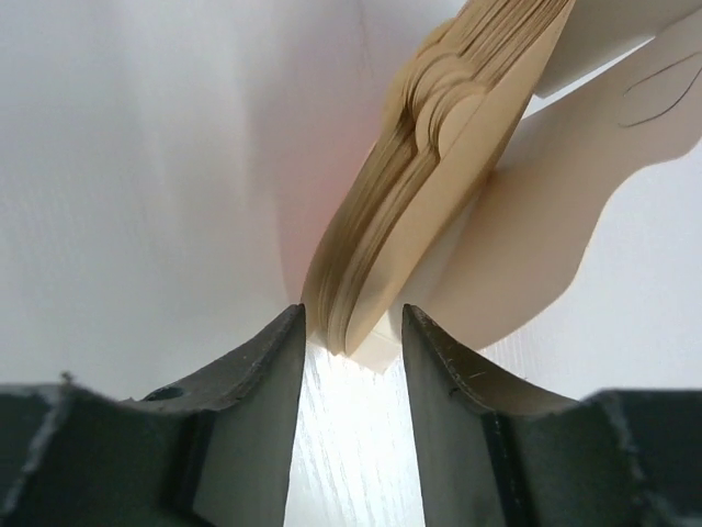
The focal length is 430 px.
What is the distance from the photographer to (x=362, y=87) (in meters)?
0.199

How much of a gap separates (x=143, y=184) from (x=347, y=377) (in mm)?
122

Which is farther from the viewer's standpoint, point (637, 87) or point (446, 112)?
point (637, 87)

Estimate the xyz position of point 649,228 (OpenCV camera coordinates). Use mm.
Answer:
(178, -23, 258)

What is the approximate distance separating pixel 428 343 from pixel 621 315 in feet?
0.670

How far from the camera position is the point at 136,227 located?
0.173m

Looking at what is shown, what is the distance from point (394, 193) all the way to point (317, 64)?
10.6cm

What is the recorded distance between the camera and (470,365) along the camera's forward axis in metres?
0.092

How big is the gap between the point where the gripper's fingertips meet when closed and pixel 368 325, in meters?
0.026

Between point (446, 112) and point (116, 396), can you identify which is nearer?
point (446, 112)

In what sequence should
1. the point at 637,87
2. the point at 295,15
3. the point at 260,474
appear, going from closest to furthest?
the point at 260,474, the point at 637,87, the point at 295,15

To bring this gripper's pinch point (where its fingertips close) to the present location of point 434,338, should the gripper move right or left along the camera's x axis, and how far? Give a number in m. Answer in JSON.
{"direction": "right", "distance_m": 0.021}

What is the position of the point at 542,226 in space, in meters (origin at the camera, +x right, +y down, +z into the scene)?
(0.064, -0.014, 0.147)

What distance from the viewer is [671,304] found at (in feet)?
0.872

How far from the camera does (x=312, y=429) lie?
19.8cm

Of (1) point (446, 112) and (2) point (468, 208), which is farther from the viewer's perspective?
(2) point (468, 208)

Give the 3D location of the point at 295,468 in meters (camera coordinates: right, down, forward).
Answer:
(-0.028, 0.093, 0.197)

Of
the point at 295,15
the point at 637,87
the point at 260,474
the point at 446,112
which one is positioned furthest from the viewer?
the point at 295,15

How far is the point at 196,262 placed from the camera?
180 millimetres

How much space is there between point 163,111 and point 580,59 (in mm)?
157

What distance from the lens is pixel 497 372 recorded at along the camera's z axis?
88 mm

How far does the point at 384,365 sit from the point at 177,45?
16.7cm

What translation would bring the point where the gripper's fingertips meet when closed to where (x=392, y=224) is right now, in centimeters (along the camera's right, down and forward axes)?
(1.2, -2.9, -2.5)

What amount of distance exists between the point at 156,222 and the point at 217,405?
0.129 meters

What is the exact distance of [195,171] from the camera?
17.9cm

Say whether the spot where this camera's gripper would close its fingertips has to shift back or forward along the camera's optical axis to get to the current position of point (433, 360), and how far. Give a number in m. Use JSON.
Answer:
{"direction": "back", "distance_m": 0.055}

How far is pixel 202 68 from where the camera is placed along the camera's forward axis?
0.583 ft
